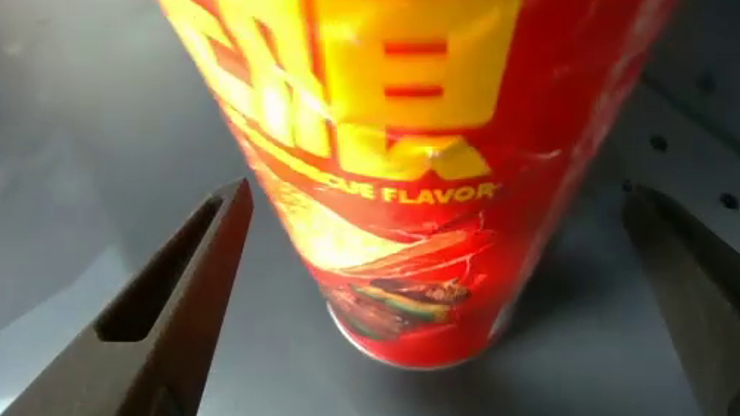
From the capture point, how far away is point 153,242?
201 millimetres

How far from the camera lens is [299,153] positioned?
63 millimetres

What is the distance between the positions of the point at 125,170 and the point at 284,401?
126 millimetres

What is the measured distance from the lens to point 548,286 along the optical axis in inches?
6.96

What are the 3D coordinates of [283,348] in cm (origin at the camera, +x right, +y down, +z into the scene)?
(-3.1, 5.1, 17.7)

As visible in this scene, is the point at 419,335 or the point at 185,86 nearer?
the point at 419,335

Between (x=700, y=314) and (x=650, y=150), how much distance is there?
0.351 feet

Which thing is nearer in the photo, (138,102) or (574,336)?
(574,336)

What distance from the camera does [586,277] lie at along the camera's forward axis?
0.580 ft

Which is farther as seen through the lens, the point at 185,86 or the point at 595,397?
the point at 185,86

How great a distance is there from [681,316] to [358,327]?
76mm

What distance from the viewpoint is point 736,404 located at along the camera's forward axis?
75mm

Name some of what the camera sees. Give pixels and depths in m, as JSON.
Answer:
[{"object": "can", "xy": [394, 166], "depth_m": 0.061}]

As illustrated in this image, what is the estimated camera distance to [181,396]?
0.09 metres

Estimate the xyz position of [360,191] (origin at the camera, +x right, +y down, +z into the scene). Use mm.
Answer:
(-1, -2, 66)

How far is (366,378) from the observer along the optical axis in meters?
0.17

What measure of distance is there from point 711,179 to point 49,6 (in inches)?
13.23

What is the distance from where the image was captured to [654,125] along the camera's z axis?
16.6cm
